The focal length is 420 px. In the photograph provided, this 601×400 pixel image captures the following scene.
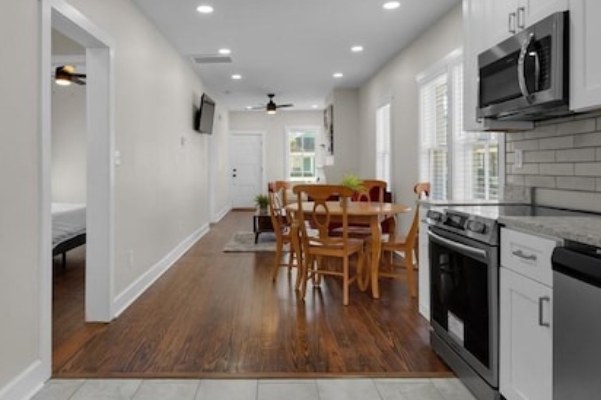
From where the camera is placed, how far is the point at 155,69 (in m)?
4.15

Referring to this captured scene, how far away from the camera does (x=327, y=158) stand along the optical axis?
892 cm

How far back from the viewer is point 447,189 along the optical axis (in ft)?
13.7

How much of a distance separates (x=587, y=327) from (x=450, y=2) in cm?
303

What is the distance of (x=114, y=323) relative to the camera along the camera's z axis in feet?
10.2

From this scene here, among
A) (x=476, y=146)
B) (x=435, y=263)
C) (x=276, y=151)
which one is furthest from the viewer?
(x=276, y=151)

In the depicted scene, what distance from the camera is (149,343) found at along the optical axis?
277cm

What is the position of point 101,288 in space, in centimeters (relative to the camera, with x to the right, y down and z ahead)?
(-148, 64, 308)

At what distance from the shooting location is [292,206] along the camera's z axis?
414 centimetres

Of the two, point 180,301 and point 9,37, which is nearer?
point 9,37

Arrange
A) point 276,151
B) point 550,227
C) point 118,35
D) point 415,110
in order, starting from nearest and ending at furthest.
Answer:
point 550,227 < point 118,35 < point 415,110 < point 276,151

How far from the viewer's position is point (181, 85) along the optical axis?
17.3 feet

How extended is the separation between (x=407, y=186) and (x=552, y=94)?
11.0 feet

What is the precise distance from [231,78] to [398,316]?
466cm

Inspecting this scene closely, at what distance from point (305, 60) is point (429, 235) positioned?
3654 mm

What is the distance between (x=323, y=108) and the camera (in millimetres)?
10225

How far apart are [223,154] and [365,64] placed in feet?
15.1

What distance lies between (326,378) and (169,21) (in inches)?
136

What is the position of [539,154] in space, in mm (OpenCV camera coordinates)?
(1449, -294, 2658)

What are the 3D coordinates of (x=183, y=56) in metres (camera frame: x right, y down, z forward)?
(-1.53, -1.87, 5.19)

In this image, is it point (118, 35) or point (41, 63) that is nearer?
point (41, 63)

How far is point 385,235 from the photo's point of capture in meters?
4.99
